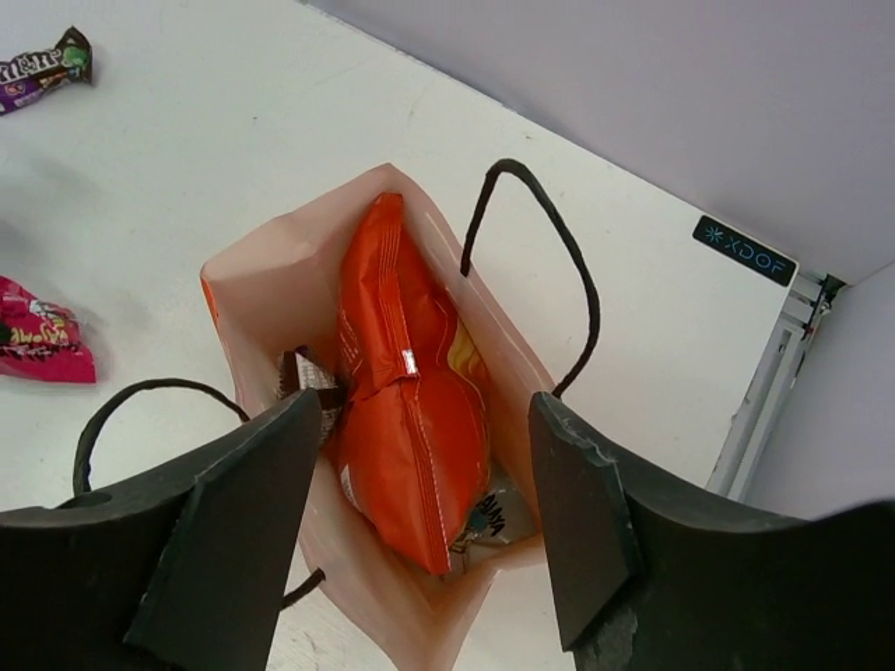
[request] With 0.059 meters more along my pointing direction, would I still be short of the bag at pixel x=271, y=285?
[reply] Yep.
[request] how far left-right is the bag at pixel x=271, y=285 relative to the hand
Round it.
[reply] Left 9 centimeters.
